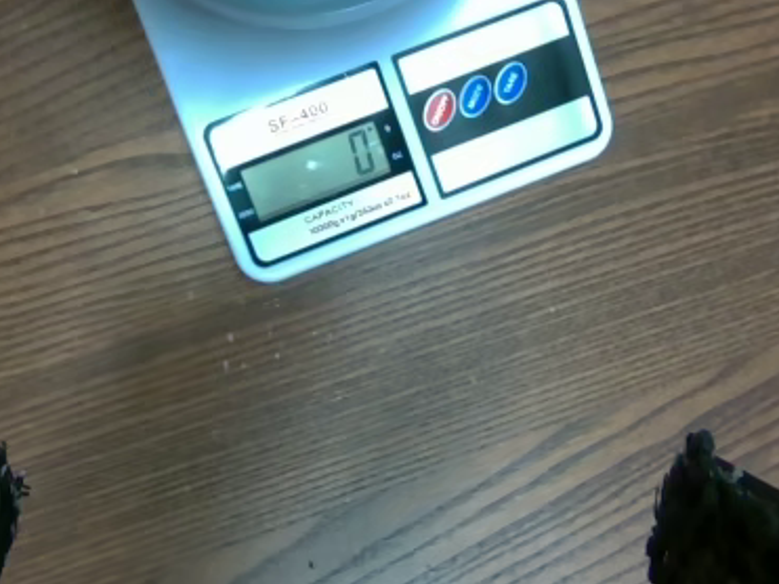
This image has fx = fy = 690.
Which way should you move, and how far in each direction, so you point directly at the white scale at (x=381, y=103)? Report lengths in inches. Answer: 0.5 to the right, then 0.3 up
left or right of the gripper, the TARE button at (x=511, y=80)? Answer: right
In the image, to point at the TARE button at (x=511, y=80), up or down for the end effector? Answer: up
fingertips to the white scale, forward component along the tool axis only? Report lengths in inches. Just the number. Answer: 6.9
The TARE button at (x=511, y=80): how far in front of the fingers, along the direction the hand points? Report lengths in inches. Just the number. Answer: 7.2
